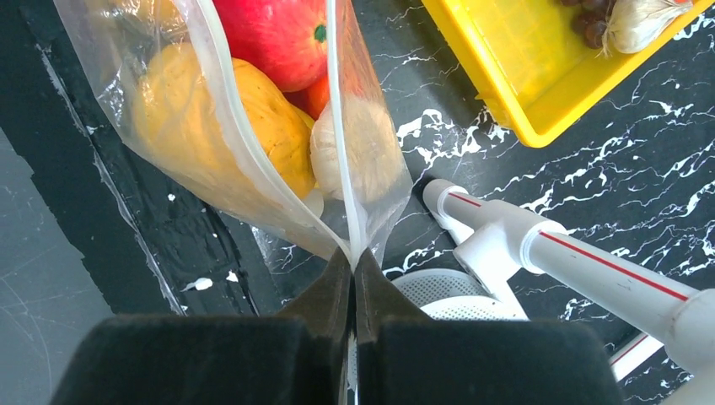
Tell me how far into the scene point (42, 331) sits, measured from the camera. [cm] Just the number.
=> 33.8
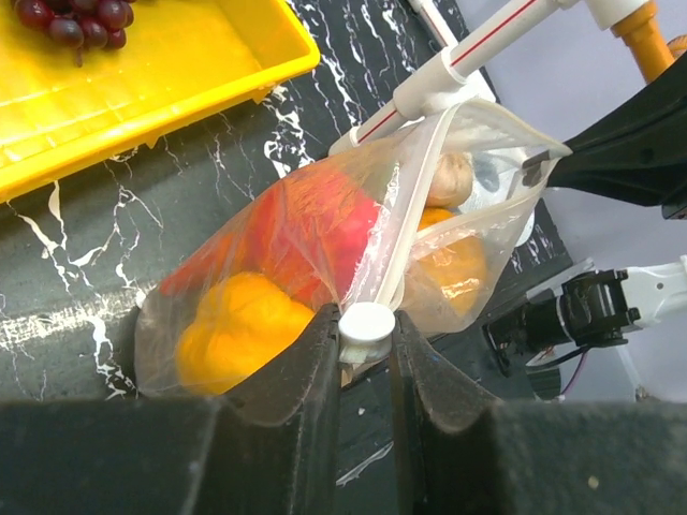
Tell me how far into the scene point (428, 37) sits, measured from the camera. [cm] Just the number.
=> 73.7
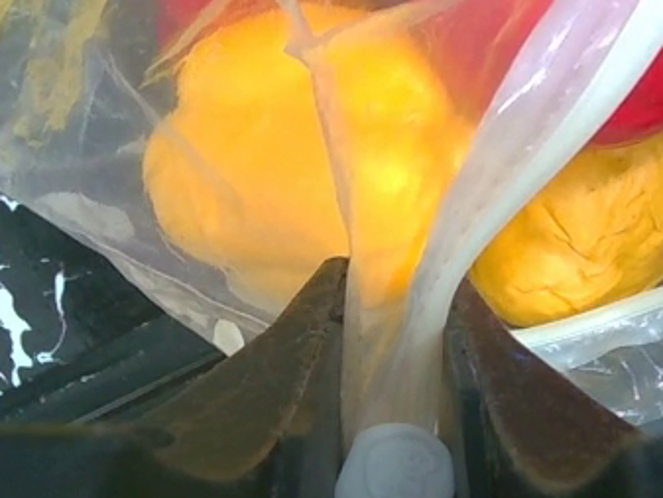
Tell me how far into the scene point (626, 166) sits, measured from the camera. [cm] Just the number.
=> 20.4
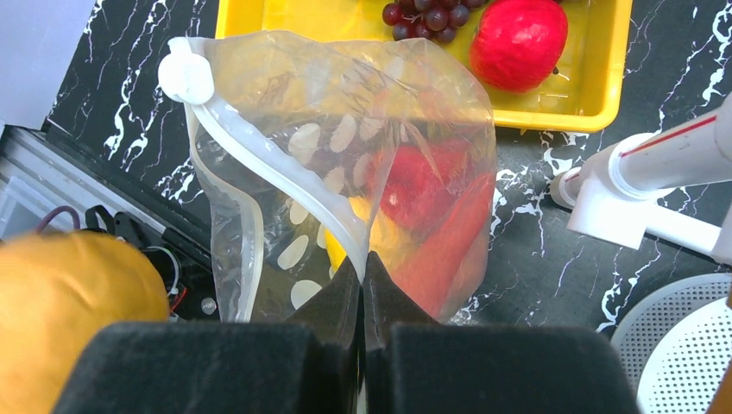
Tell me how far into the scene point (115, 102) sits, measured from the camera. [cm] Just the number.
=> 48.6
